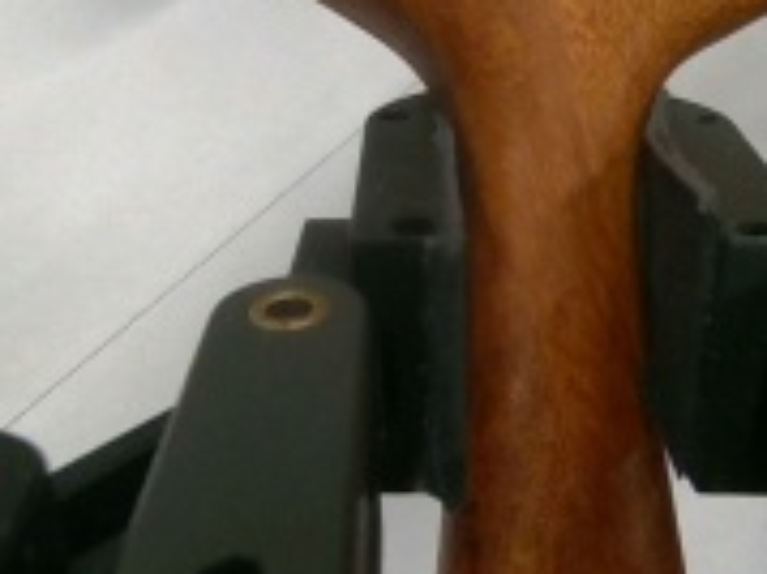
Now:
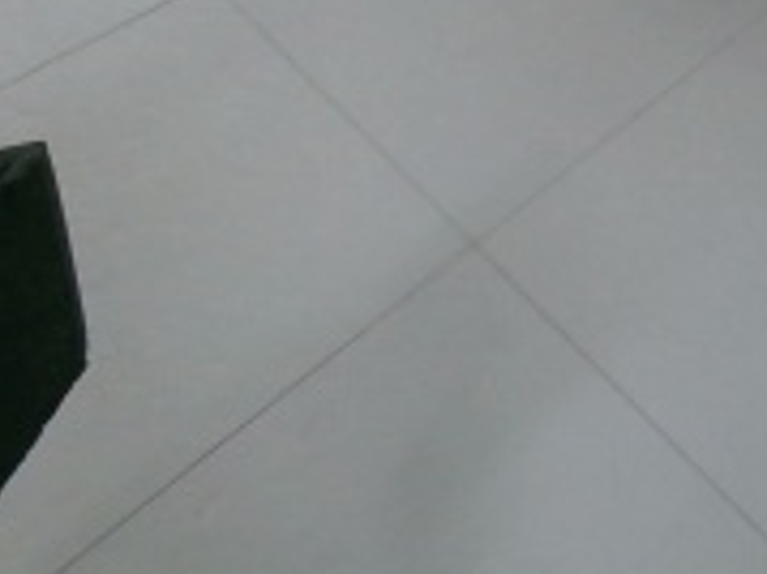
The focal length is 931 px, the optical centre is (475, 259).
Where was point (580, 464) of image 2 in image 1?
out of view
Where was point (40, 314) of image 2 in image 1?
on the gripper
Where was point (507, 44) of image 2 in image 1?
hidden
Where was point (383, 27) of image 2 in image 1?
hidden
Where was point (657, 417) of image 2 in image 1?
out of view
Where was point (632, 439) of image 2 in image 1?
out of view
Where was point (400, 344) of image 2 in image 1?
out of view
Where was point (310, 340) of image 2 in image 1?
out of view
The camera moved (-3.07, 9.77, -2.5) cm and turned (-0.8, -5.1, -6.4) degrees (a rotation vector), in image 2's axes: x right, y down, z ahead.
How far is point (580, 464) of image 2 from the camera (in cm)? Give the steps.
In image 1: out of view, so can't triangulate
Depth ≈ 18.4 cm
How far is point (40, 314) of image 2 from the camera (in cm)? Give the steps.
In image 1: it moves with the camera, so can't triangulate
Depth ≈ 8.3 cm
